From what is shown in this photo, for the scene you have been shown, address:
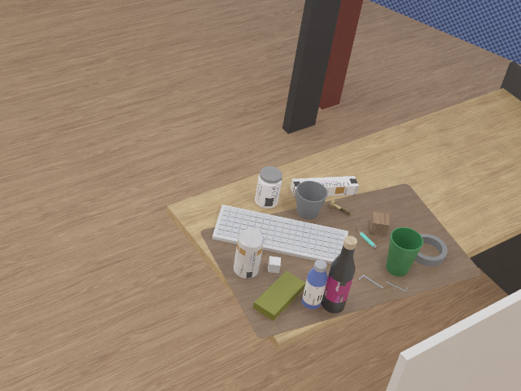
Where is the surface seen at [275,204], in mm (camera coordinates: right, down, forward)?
(42, 24, 2400)

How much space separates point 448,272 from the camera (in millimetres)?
2306

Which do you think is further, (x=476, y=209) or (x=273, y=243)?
(x=476, y=209)

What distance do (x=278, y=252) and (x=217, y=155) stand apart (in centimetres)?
151.3

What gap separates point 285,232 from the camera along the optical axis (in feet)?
7.598

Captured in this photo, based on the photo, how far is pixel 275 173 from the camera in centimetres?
235.1

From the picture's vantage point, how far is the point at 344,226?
2388 millimetres

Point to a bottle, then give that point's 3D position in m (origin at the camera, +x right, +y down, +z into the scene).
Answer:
(315,285), at (0.135, 0.220, 2.089)

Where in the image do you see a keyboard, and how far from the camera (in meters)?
[282, 234], 2.310 meters

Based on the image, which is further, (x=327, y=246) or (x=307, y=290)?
(x=327, y=246)

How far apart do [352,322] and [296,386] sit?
367mm

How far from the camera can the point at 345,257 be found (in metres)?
2.032

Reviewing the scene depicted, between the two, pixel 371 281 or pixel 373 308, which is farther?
pixel 373 308

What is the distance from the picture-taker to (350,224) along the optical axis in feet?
7.868

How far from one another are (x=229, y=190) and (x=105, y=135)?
1.449 m

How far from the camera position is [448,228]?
2.439 meters

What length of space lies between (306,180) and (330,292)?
454mm

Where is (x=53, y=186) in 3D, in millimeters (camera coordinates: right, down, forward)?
(-840, -35, 3457)

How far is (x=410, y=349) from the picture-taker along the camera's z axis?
163.7cm
